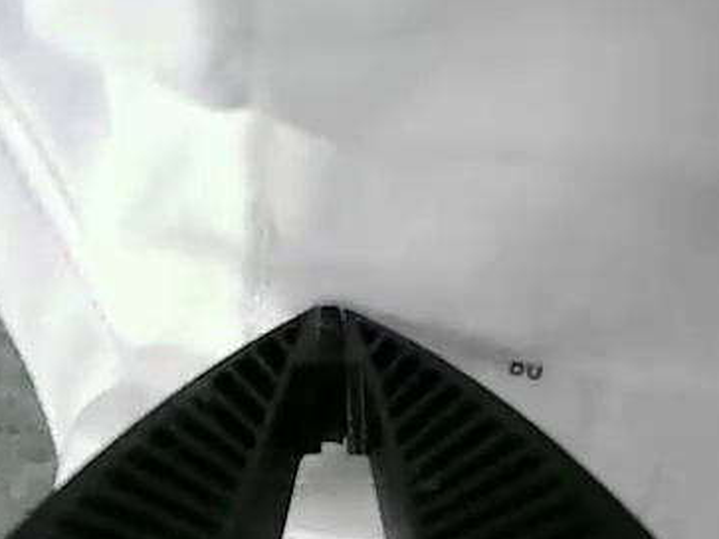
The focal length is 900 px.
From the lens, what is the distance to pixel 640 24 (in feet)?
0.336

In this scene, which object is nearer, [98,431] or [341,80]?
[341,80]

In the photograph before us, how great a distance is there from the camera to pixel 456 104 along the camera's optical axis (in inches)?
4.28

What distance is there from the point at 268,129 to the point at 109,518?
0.048 m

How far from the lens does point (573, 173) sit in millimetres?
115

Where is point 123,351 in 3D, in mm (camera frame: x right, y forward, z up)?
(-35, 136, -12)

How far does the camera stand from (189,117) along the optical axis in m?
0.111

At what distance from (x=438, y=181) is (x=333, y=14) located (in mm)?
27

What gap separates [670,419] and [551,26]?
0.071 metres

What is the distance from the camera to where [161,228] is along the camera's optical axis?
0.399 ft

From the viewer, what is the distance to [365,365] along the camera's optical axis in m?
0.117

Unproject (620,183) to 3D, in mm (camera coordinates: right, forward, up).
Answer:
(34, 116, 11)

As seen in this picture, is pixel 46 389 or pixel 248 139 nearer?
pixel 248 139

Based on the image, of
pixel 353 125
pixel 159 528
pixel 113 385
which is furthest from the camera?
pixel 113 385

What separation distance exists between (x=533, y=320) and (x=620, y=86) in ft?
0.126

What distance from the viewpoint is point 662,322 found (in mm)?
131

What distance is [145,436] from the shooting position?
0.103 metres

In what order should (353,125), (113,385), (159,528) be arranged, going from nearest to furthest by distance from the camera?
(159,528) < (353,125) < (113,385)

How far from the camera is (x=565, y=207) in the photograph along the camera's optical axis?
118mm

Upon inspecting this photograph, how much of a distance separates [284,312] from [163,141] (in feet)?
0.103

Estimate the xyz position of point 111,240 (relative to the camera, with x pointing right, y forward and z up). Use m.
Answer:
(-0.034, 0.124, 0.004)

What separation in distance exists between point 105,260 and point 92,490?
0.129ft
